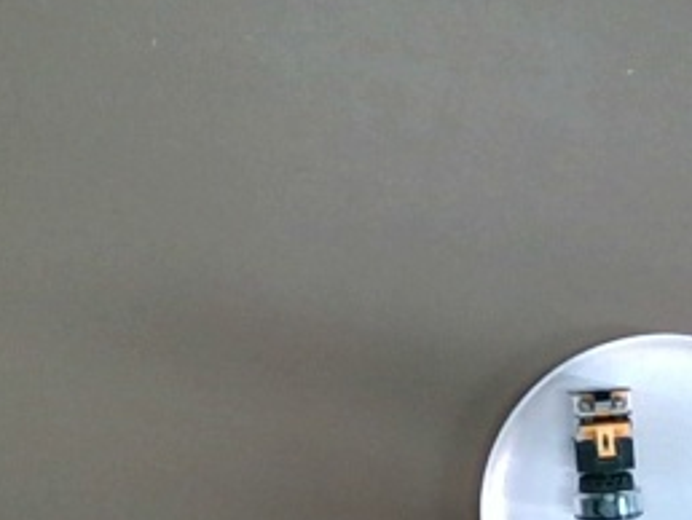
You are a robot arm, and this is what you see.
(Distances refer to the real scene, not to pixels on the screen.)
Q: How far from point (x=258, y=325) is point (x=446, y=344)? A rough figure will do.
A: 99 millimeters
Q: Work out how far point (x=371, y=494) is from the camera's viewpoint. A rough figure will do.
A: 550 millimeters
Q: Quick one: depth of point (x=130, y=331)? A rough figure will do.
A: 560 millimeters
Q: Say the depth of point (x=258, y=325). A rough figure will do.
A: 551 millimeters
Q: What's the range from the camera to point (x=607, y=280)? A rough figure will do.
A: 528 millimeters
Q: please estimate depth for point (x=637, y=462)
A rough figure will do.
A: 530 millimeters
